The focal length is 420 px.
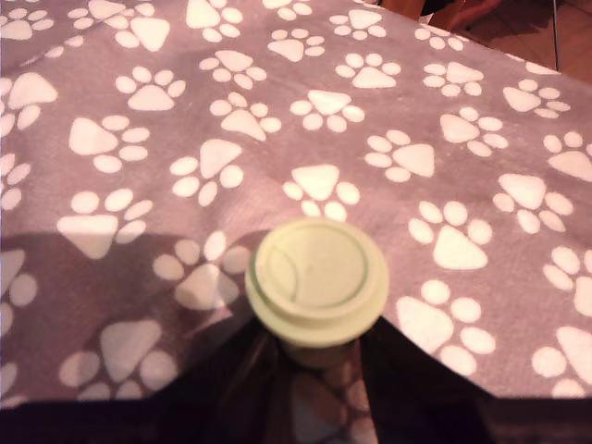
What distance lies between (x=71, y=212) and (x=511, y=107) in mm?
206

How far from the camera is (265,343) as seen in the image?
0.105 m

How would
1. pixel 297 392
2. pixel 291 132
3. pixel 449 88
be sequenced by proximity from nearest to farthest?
1. pixel 297 392
2. pixel 291 132
3. pixel 449 88

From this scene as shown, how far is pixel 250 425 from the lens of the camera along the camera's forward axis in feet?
0.307

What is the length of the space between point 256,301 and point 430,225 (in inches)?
3.66

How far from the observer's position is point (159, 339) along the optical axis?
5.07 inches

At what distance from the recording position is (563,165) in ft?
0.622

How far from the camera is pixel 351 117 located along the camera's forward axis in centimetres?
20.0

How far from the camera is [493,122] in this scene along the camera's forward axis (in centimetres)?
20.4

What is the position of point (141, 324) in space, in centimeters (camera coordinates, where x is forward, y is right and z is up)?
(13.1, -4.9, -3.1)

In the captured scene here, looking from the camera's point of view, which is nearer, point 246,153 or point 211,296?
point 211,296

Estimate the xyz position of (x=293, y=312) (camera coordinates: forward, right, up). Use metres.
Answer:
(0.090, -0.001, -0.019)

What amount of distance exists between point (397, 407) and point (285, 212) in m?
0.083

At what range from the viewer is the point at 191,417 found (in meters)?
0.062

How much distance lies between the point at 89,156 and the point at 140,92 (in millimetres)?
46

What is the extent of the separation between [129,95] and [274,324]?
15.1 cm

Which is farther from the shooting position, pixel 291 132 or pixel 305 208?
pixel 291 132

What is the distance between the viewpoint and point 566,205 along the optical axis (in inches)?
6.88

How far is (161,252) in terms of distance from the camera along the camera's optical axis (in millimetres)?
147

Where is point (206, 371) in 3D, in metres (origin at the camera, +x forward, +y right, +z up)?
(0.088, -0.019, -0.031)

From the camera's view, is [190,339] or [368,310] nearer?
[368,310]

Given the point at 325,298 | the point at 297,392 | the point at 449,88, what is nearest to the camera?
the point at 325,298

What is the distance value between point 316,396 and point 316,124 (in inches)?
4.80
